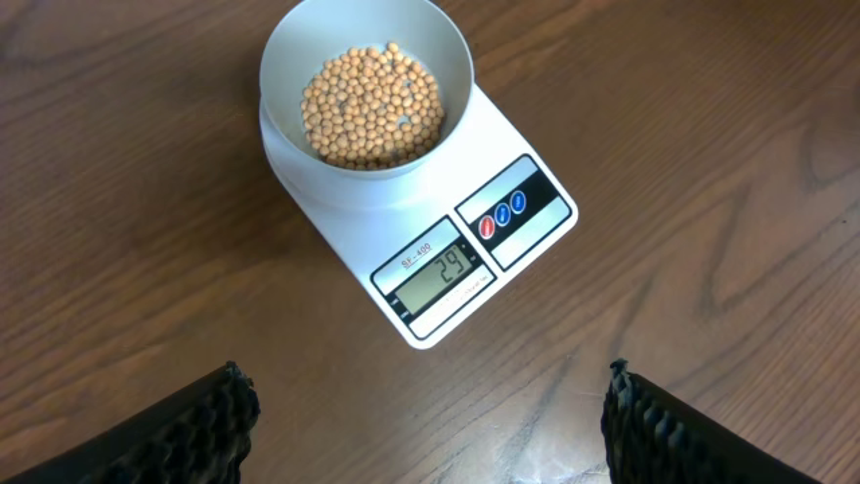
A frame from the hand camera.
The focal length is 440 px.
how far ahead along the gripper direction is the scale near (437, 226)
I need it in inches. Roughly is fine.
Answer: 8
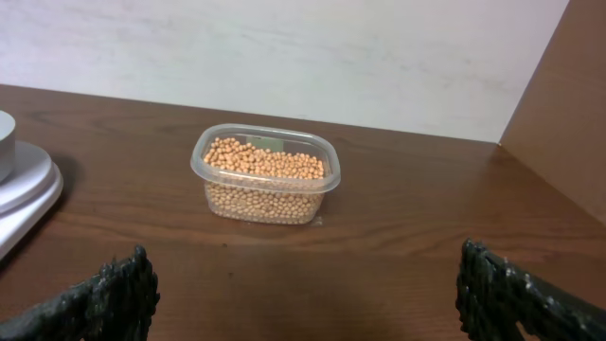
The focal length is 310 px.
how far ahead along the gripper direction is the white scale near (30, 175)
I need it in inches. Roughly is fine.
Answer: 8
